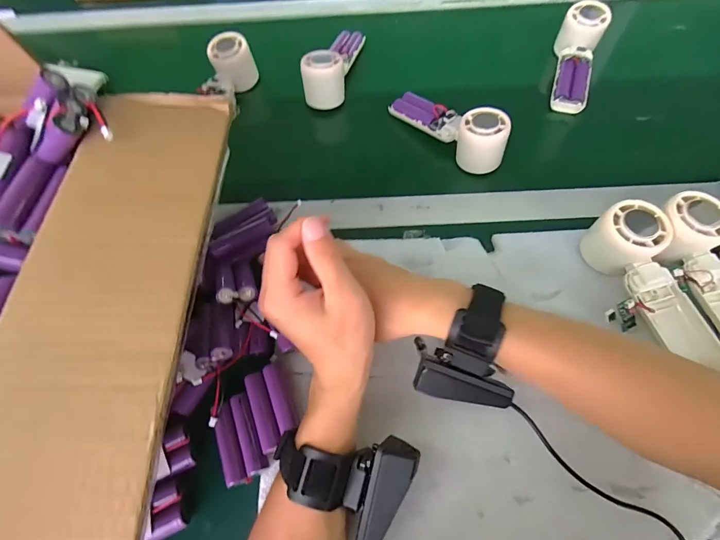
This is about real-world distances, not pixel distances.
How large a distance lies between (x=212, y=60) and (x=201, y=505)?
20.83 inches

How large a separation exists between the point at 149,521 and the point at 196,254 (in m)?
0.22

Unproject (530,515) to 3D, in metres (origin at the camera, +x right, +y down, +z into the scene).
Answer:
(0.130, 0.187, 0.282)

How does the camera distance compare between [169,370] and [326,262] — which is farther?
[326,262]

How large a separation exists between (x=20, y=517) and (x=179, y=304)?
4.49 inches

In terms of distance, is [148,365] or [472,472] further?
[472,472]

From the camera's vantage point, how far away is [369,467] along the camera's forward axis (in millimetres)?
258

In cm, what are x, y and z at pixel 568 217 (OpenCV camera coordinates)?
(21.9, -5.5, 39.0)

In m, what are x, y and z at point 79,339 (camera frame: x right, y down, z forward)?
(-0.156, 0.039, 0.206)

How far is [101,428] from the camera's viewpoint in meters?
0.19

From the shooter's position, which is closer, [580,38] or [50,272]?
[50,272]

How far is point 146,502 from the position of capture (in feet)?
0.57

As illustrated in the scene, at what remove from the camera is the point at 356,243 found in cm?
39.6

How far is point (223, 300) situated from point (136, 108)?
6.56 inches

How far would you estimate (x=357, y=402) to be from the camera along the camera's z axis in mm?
259

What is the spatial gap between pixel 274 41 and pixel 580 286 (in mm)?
590

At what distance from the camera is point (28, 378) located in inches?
7.75

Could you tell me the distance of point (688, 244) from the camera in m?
0.34

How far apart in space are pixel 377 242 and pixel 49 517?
316mm

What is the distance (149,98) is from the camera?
0.29 m

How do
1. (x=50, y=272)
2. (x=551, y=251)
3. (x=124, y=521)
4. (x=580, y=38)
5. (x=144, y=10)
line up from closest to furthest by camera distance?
(x=124, y=521), (x=50, y=272), (x=551, y=251), (x=580, y=38), (x=144, y=10)

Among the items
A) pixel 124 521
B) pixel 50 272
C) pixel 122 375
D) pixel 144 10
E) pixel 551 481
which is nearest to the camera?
pixel 124 521

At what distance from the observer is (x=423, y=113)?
1.558 feet
